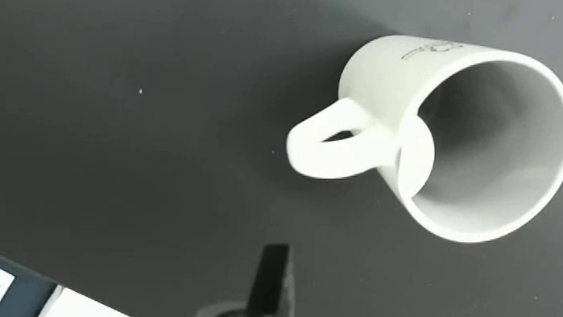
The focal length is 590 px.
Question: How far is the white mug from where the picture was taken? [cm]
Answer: About 35.8 cm

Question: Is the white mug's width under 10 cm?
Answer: Yes

